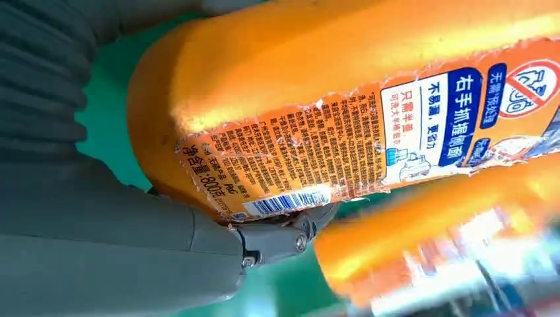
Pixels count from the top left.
Query: The point at x=288, y=90 is how far from the camera, in meters?
Result: 0.091
Query: Give me the depth of the point at x=296, y=84. In meters, please.
Result: 0.090
Query: What is the direct line distance between the point at x=296, y=84 and the point at x=288, y=90, in meters?
Result: 0.003
